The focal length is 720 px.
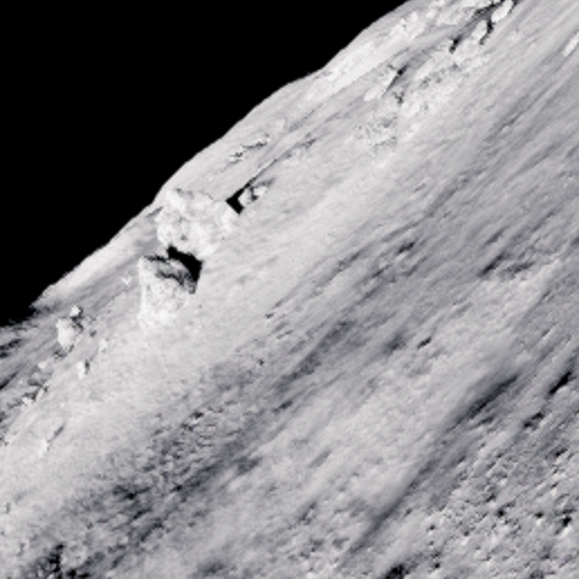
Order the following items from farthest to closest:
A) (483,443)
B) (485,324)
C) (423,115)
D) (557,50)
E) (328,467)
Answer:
(423,115)
(557,50)
(328,467)
(485,324)
(483,443)

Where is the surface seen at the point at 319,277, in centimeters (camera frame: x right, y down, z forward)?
(95, -43, 2106)

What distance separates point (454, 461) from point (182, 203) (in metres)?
26.8

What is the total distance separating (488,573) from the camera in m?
5.29

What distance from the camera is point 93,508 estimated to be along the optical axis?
21160 millimetres

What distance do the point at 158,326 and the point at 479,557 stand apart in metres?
25.2

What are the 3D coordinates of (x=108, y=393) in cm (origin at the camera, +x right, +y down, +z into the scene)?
(-694, 394, 2893)

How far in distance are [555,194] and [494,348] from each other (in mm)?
2960

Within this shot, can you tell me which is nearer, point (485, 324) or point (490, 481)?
point (490, 481)

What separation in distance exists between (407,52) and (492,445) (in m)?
39.6

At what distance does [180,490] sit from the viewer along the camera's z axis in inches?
645

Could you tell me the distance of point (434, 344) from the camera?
32.2 ft

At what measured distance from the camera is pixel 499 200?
40.2 feet

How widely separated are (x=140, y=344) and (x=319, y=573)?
74.4ft

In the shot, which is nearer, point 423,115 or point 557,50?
point 557,50

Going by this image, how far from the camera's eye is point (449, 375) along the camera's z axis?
8.72 m

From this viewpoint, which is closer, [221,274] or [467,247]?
[467,247]

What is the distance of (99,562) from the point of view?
56.0ft

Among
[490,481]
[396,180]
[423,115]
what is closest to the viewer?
[490,481]

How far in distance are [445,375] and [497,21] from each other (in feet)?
62.7

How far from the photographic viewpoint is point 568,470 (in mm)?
5130

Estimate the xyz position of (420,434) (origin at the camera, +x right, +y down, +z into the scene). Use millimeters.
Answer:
(1544, 1642, 8378)

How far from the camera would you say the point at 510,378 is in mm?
7129
